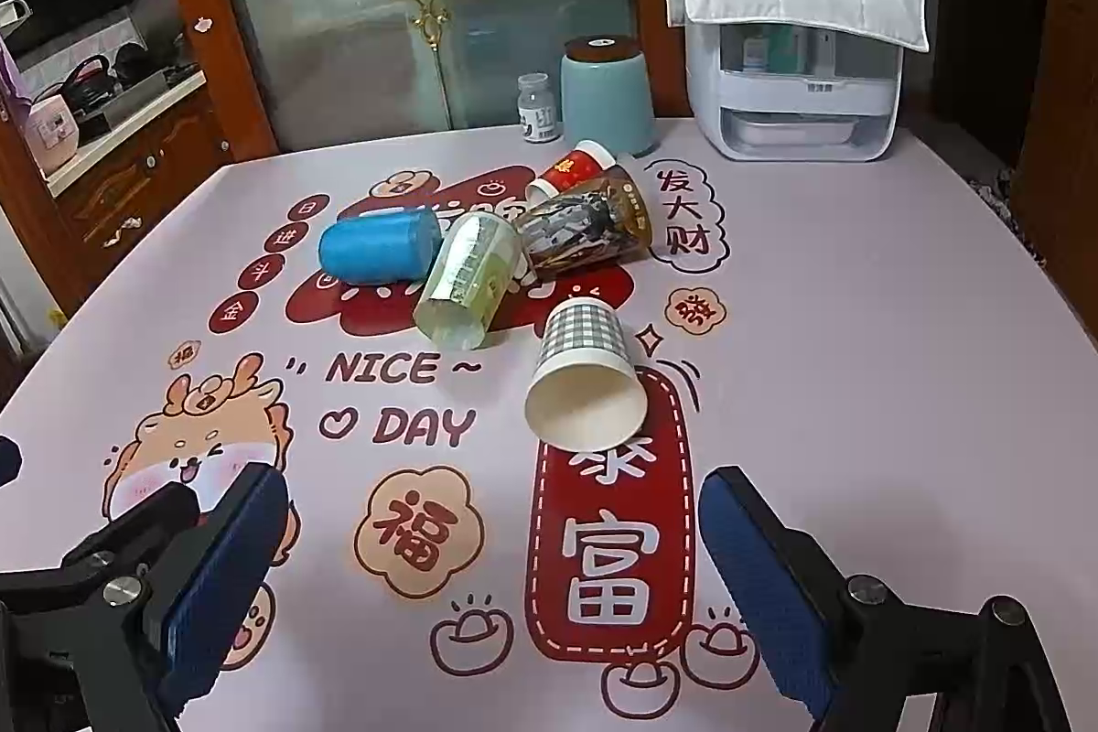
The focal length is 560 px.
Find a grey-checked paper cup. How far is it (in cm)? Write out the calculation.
Position in the image: (586, 377)
Endpoints: (536, 363), (645, 392)
Apparent size = sqrt((645 - 536)**2 + (392 - 363)**2) = 113 px
Real size ~ 6.6 cm
Distance = focal length * real size / apparent size = 560 * 6.6 / 113 = 32.7 cm
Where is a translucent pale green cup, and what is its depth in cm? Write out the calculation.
Position in the image: (467, 279)
Endpoints: (441, 349), (500, 216)
Apparent size = sqrt((500 - 441)**2 + (349 - 216)**2) = 145 px
Real size ~ 11.8 cm
Distance = focal length * real size / apparent size = 560 * 11.8 / 145 = 45.6 cm
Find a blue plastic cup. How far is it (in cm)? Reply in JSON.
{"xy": [378, 247], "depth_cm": 48.0}
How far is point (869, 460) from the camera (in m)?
0.30
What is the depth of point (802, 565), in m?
0.08
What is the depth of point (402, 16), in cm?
73.2
